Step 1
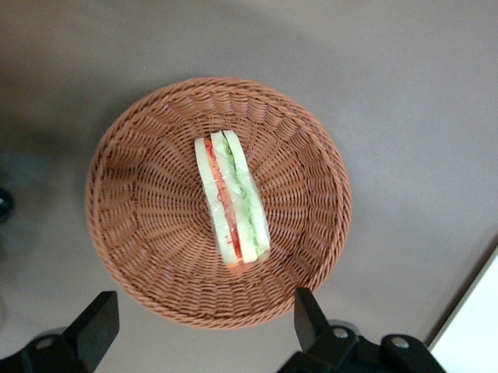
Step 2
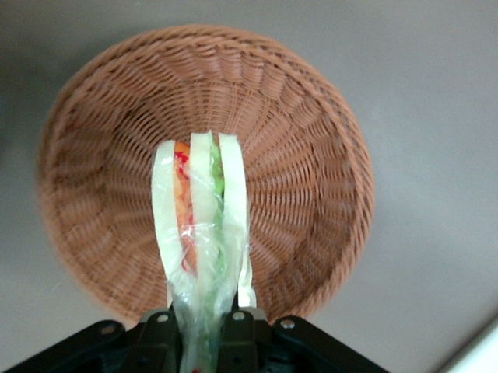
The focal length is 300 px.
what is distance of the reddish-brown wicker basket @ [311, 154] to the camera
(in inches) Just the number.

11.5

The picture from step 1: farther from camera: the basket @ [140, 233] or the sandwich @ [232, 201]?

basket

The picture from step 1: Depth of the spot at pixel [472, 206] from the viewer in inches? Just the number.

15.8

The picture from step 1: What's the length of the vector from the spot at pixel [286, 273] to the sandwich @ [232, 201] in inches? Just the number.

6.0

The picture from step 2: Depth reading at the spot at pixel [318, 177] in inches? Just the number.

11.8

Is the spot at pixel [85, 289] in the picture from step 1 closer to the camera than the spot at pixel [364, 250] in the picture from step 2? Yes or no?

No.

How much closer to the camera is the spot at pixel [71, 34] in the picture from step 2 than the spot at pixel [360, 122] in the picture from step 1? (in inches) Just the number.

3.7

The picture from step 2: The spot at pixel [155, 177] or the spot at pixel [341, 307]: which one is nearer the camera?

spot at pixel [155, 177]

